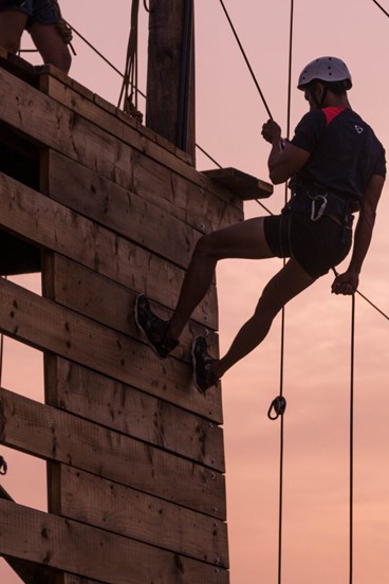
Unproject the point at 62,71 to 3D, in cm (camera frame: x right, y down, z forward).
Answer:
(-75, -126, 1011)

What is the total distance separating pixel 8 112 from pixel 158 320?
1637 mm

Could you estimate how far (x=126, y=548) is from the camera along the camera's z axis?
9.65m

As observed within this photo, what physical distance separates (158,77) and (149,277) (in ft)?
5.65

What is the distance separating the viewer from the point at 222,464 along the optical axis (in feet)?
36.0

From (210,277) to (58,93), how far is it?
1512mm

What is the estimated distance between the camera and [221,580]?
34.9 feet

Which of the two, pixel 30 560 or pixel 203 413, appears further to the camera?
pixel 203 413

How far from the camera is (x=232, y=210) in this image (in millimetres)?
11721

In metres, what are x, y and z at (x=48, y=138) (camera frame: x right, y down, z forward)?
(-0.80, -0.84, 9.65)

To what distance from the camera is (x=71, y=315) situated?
955 cm

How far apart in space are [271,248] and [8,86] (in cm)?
195

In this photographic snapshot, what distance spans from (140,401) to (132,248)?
2.96 ft

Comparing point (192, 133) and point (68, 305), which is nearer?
point (68, 305)

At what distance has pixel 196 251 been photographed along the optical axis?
1044 cm

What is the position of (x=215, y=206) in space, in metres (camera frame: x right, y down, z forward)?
(0.13, -0.55, 11.50)

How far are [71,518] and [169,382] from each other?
1.57 meters

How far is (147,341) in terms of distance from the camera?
406 inches

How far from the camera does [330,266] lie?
34.3 feet

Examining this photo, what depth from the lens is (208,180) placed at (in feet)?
37.6
